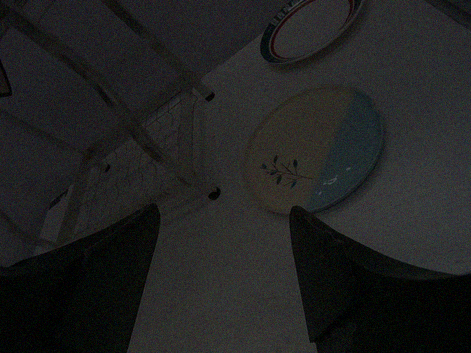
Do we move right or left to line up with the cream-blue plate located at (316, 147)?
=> Right
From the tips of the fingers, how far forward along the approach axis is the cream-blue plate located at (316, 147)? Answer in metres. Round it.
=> Around 0.20 m
